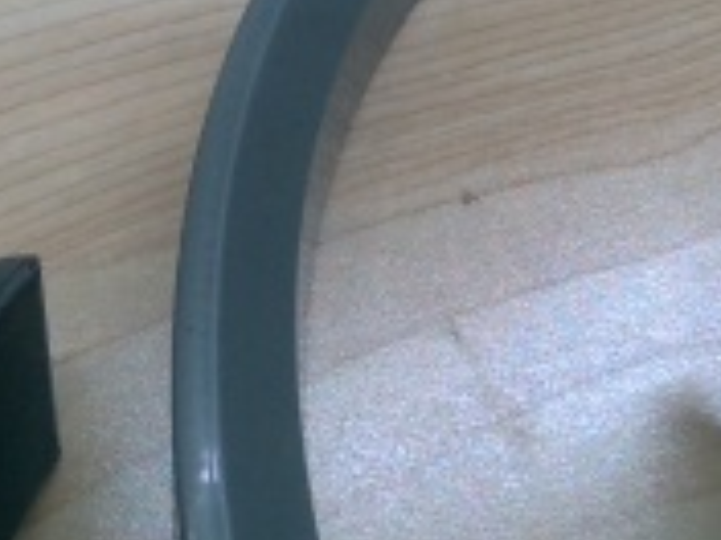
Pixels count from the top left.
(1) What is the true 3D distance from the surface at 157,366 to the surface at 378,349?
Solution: About 1.1 inches.
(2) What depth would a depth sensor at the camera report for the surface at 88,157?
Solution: About 4.8 inches.
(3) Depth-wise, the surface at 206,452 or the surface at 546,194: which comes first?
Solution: The surface at 206,452.
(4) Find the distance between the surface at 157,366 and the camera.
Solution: About 4.2 inches.
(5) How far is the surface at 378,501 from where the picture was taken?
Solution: About 4.0 inches.
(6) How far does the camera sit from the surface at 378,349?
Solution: About 4.3 inches.
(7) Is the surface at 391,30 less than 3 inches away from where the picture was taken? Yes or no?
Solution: No.
